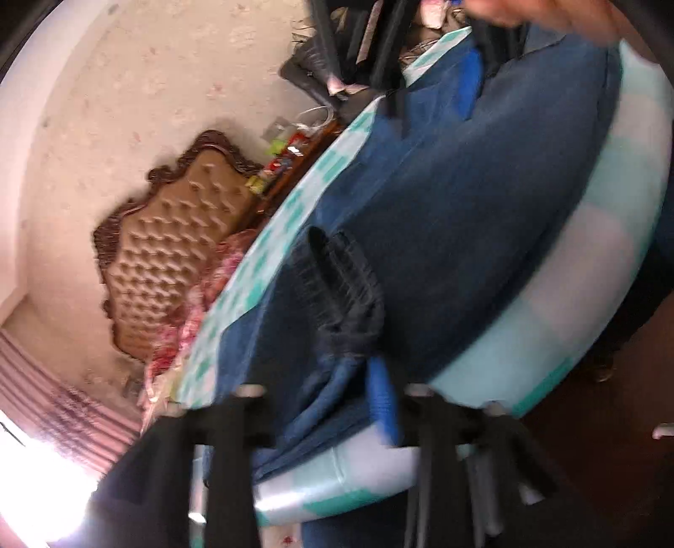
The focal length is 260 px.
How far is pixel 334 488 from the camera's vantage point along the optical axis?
10.1 cm

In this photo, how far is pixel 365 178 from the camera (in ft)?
0.754

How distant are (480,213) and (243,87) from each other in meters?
1.612

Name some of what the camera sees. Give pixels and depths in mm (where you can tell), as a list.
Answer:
- pants [463,219]: 118 mm
- cloth [590,261]

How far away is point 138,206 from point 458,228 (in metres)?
1.821

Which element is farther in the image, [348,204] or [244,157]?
[244,157]

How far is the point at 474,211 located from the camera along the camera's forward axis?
115 mm

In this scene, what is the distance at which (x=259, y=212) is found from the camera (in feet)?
3.661

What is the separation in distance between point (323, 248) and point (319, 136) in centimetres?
108.5

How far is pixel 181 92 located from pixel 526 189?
5.804 ft

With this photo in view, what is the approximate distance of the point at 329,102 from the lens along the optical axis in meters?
1.069

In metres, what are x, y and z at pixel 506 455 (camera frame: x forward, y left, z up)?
(0.046, -0.044, -0.047)

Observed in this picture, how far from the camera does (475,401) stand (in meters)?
0.080

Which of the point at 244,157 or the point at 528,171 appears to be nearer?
the point at 528,171

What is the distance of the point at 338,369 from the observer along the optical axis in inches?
4.30

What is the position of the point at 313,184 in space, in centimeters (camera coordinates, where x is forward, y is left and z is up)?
(45.4, 4.7, 17.0)

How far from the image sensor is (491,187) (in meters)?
0.110

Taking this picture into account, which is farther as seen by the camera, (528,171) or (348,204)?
(348,204)
